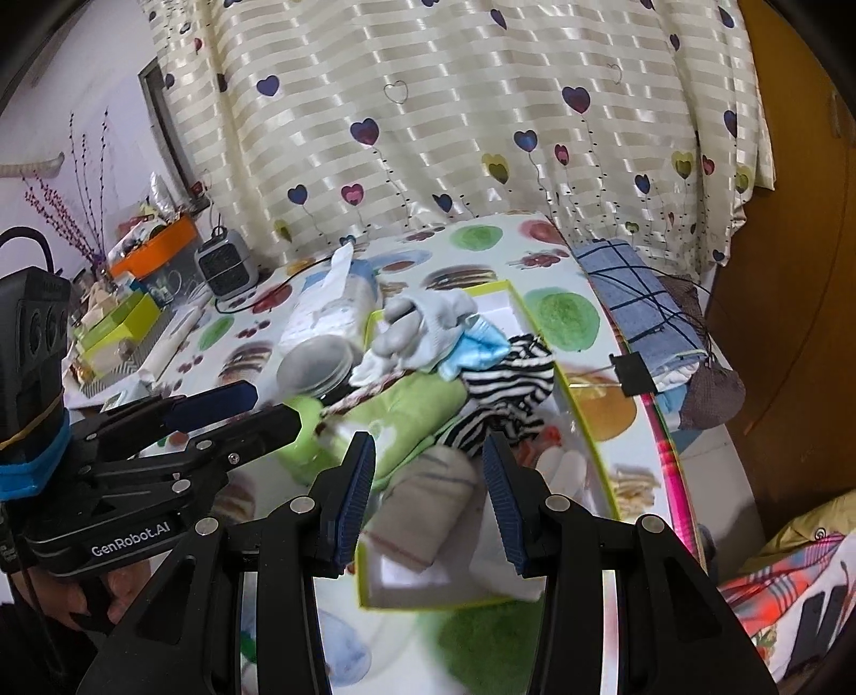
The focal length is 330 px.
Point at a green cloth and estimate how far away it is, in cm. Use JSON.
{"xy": [402, 418], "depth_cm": 20.2}
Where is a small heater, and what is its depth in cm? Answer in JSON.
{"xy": [224, 261], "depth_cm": 54.9}
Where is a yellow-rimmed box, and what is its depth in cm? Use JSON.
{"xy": [388, 585], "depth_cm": 16.2}
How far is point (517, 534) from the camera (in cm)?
7.3
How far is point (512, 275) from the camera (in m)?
0.391
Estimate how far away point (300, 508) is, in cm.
7.5
